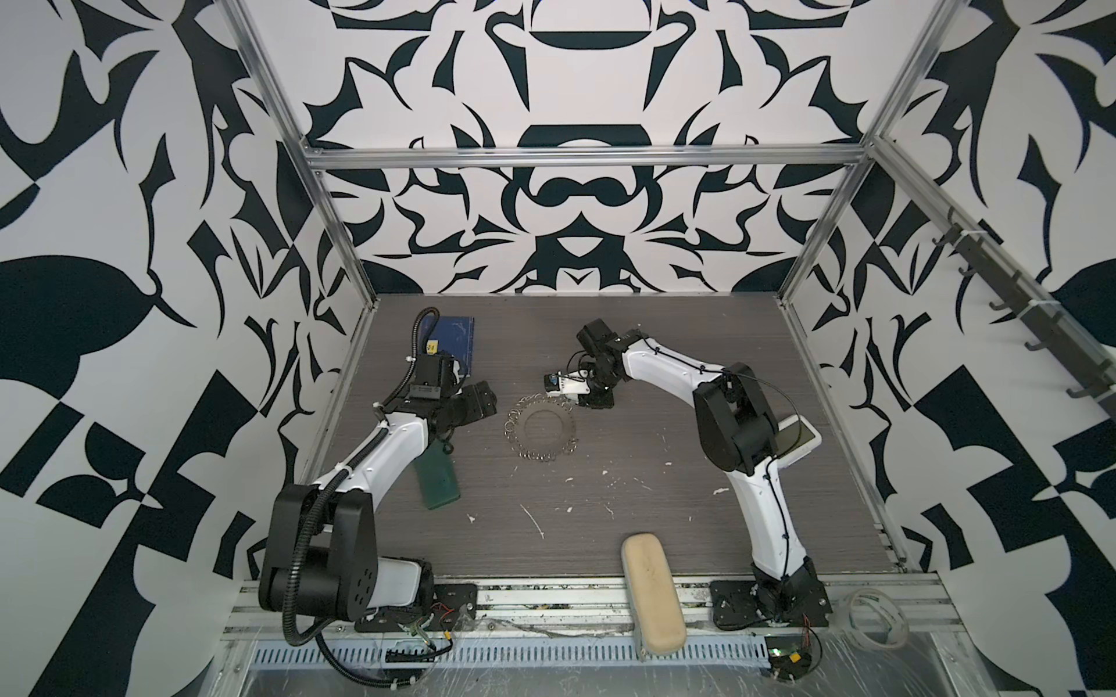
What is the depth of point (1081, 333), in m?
0.563
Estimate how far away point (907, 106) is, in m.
0.854
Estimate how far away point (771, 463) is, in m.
0.605
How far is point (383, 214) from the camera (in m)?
1.067
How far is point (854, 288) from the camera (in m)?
1.007
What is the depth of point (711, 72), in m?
0.838
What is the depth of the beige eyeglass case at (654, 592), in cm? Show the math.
True size ≈ 8.5 cm
Edges: (630, 597), (679, 588)
Apparent size = √((679 − 630)² + (597 − 588)²) = 50 px
Focal length ≈ 440 px
Distance from the camera = focal length × true size / apparent size = 440 × 8.5 / 50 = 74.8 cm
